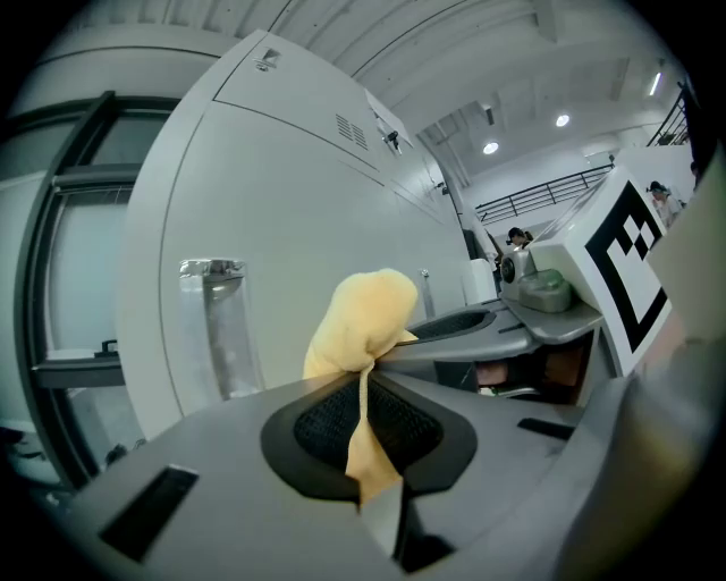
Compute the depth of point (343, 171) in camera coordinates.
Approx. 201 mm.
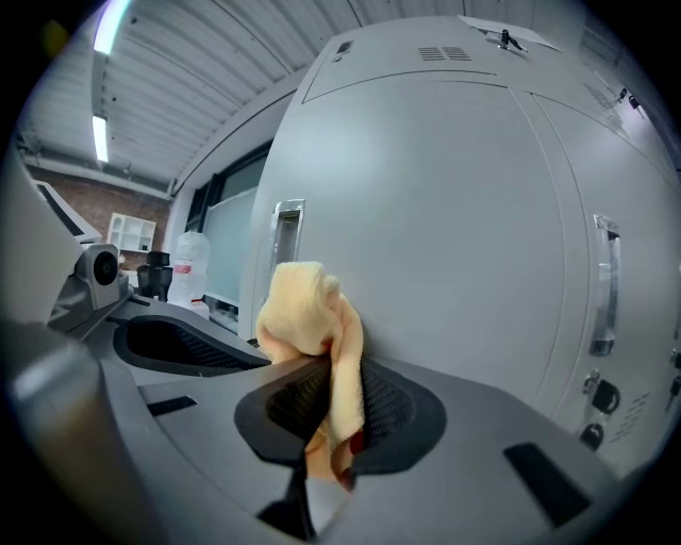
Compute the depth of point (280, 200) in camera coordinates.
Approx. 156 mm.
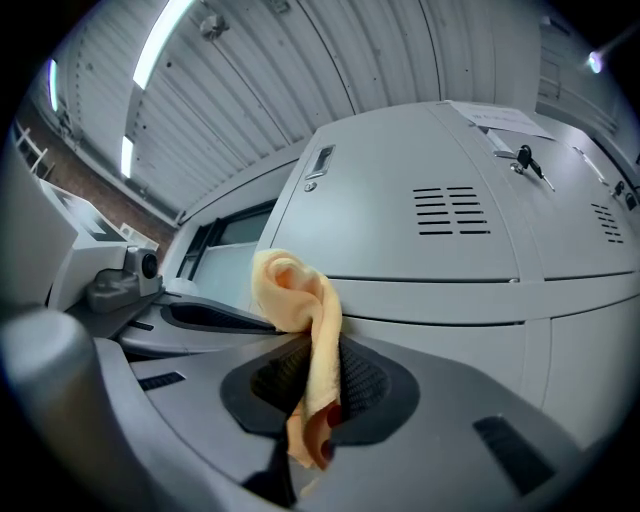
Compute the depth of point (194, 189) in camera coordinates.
Approx. 2281 mm.
